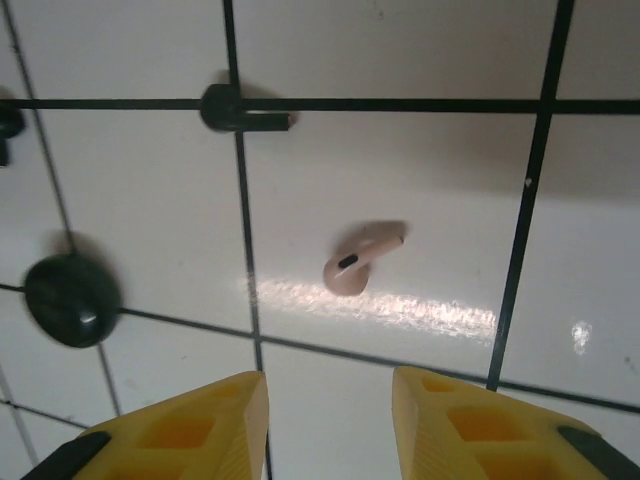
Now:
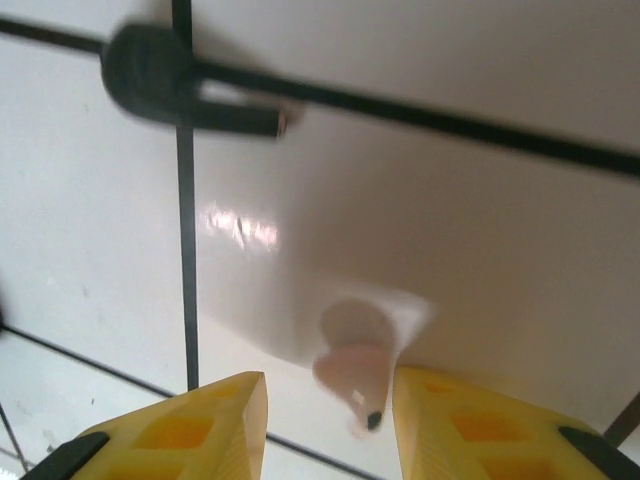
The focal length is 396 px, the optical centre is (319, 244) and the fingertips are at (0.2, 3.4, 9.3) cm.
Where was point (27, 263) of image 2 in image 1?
[142, 252]
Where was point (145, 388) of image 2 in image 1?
[222, 332]
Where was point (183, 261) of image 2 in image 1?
[243, 218]
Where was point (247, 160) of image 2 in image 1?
[274, 147]
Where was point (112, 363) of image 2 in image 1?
[198, 318]
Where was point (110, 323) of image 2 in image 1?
[197, 283]
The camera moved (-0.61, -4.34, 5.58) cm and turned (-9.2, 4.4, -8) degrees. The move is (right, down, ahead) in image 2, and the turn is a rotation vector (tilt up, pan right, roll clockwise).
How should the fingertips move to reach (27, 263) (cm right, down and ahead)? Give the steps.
In image 1: (142, 252)
Lens distortion: small
Corrected for the turn = (142, 252) rotated by (9.2, -4.4, 8) degrees = (106, 159)
Shift in y = 159 - 263 = -104 px
Pixels from centre = 159 - 244 = -85 px
Depth = (focal length * move down - pixels from centre * move ahead) / shift = (396 * (-4.34) - (-85) * 5.58) / (-104) = (-1718.64 - (-474.3)) / (-104) = -1244.34 / (-104) = 12.0 cm
Right of the camera ≈ -9.0 cm
Down from the camera ≈ 0.6 cm
Offset = (right, down, depth) - fingertips = (-9.0, 0.6, 12.0) - (0.2, 3.4, 9.3) = (-9.2, -2.8, 2.7) cm
If I closed now, would that point be between the fingertips? no
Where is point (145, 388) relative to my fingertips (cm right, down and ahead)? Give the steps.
In image 1: (222, 332)
Lens distortion: small
Corrected for the turn = (222, 332) rotated by (9.2, -4.4, 8) degrees = (184, 252)
Shift in y = 252 - 388 = -136 px
Pixels from centre = 252 - 244 = 8 px
Depth = (focal length * move down - pixels from centre * move ahead) / shift = (396 * (-4.34) - 8 * 5.58) / (-136) = (-1718.64 - 44.64) / (-136) = -1763.28 / (-136) = 13.0 cm
Right of the camera = (x - centre x) * depth / focal length = (145 - 319) * 13.0 / 396 = -5.7 cm
Down from the camera = (y - centre y) * depth / focal length = (388 - 244) * 13.0 / 396 = 4.7 cm
Offset = (right, down, depth) - fingertips = (-5.7, 4.7, 13.0) - (0.2, 3.4, 9.3) = (-5.9, 1.3, 3.7) cm
If I closed now, would that point be between the fingertips? no
